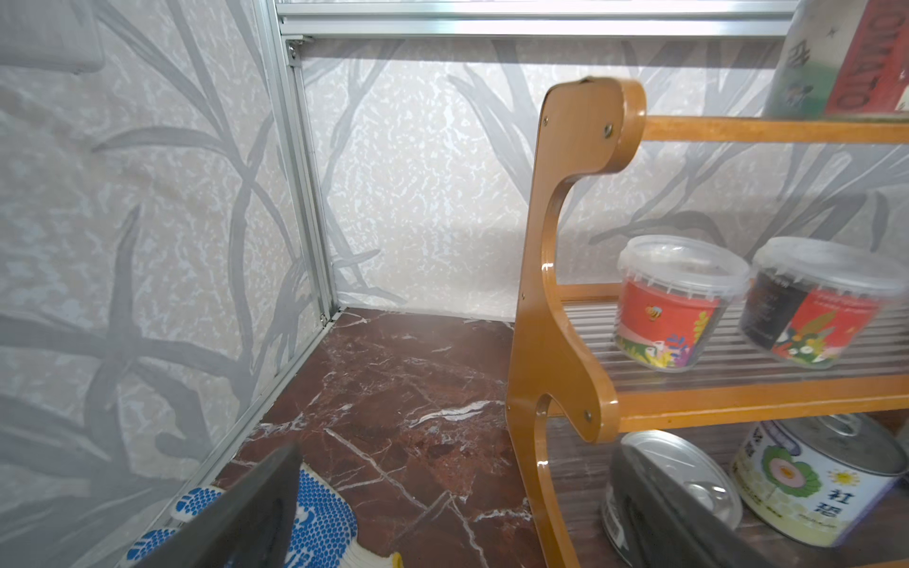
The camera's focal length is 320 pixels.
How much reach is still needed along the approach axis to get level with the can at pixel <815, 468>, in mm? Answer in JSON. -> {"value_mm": 85}
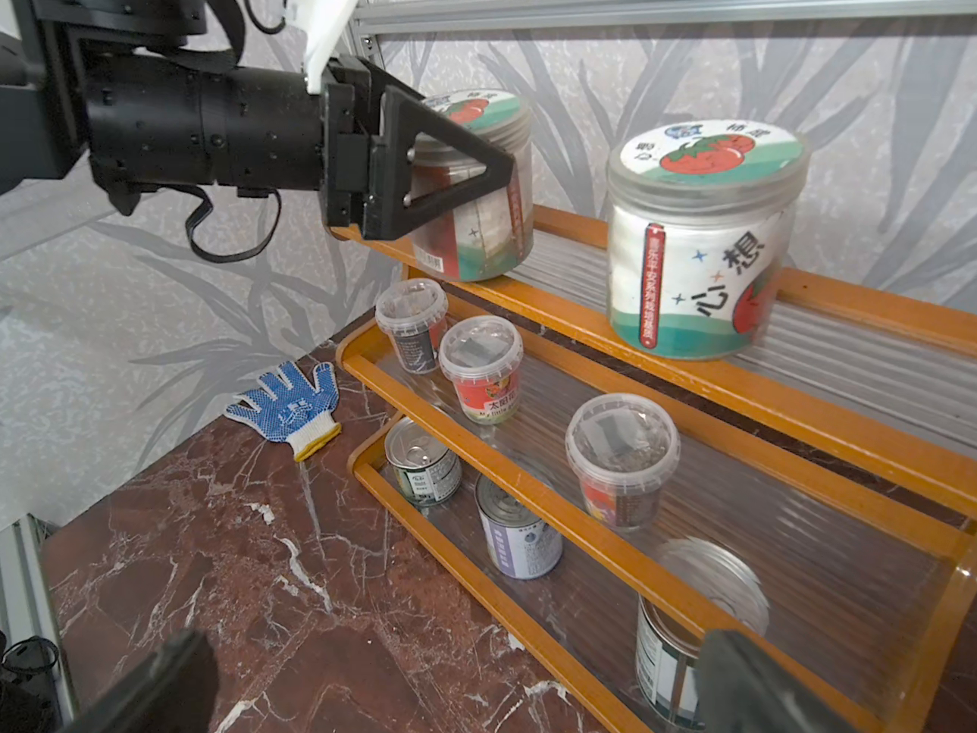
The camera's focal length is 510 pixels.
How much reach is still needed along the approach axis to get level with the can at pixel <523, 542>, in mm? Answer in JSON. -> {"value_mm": 271}
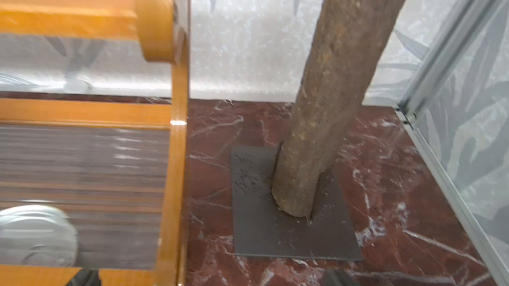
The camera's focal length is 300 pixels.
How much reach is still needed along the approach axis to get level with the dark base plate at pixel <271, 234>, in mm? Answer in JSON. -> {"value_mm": 189}
